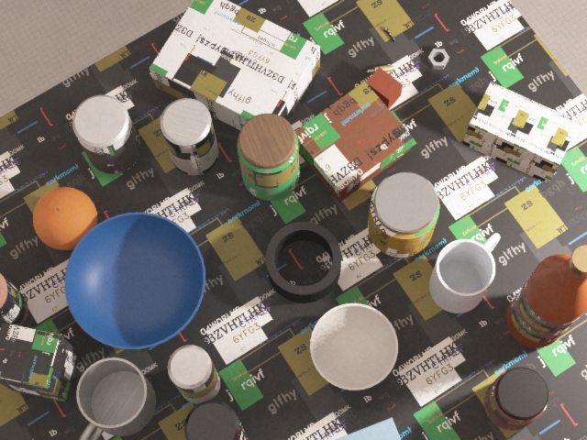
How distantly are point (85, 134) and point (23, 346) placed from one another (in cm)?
28.8

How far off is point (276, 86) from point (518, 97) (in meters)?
0.324

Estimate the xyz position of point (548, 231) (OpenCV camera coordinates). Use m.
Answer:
(0.345, 0.015, 1.536)

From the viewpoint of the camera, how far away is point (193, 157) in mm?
1499

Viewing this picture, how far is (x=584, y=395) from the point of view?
146.9 centimetres

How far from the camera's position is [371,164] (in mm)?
1518

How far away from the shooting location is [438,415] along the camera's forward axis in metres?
1.465

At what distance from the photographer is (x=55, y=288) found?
1526 millimetres

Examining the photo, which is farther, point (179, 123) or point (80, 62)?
point (80, 62)

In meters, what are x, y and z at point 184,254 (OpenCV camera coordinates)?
(-0.144, 0.046, 1.510)

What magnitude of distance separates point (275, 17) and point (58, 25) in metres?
1.151

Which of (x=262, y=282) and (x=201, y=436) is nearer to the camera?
(x=201, y=436)

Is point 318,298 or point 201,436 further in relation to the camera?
point 318,298

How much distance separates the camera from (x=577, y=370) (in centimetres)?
147.8

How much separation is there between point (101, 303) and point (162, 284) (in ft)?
0.278

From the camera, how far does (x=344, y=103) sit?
1.546m

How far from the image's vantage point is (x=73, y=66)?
8.595 feet

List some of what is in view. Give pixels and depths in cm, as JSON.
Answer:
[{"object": "can", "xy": [193, 374], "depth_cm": 135.2}]
